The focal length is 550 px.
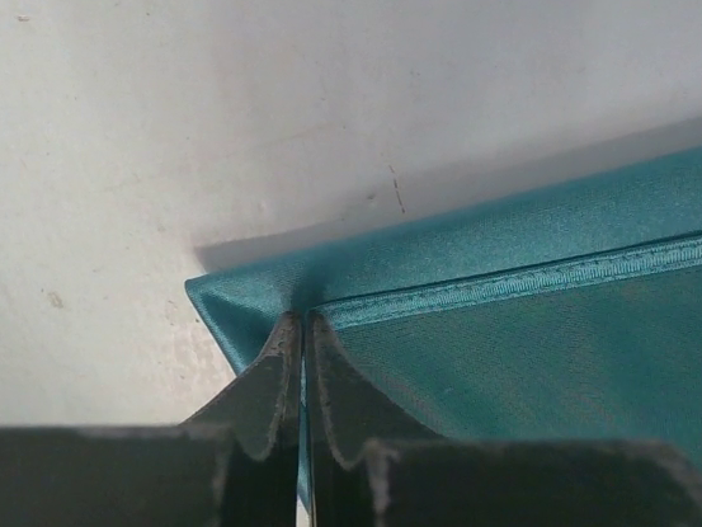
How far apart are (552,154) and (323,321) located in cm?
6.8

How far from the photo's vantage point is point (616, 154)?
0.130 meters

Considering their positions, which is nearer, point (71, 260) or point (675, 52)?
point (675, 52)

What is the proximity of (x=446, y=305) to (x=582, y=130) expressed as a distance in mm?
54

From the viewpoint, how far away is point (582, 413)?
162 millimetres

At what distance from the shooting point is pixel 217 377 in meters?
0.171

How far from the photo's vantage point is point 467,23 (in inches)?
4.73

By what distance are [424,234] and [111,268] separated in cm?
9.1

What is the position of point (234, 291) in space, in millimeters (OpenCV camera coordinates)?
(-33, 8, 152)

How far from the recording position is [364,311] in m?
0.152

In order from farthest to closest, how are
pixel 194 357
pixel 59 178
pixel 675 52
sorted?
pixel 194 357, pixel 59 178, pixel 675 52

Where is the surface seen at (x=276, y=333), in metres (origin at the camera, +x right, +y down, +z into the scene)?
(-0.018, 0.017, 0.130)

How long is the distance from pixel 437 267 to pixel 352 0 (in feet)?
0.221

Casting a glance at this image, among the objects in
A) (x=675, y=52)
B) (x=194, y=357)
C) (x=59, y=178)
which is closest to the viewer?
(x=675, y=52)

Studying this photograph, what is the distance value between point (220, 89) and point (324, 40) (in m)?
0.028

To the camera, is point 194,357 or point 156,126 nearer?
point 156,126

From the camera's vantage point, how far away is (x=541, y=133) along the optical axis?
5.09 inches

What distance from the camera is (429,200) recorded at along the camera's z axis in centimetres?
13.9

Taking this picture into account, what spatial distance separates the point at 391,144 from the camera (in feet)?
0.438

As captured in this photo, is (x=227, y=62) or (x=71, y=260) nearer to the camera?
(x=227, y=62)

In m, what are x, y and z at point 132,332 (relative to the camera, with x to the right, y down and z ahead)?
(-0.068, 0.021, 0.166)

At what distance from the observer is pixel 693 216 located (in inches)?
5.24

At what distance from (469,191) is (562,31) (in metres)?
0.040
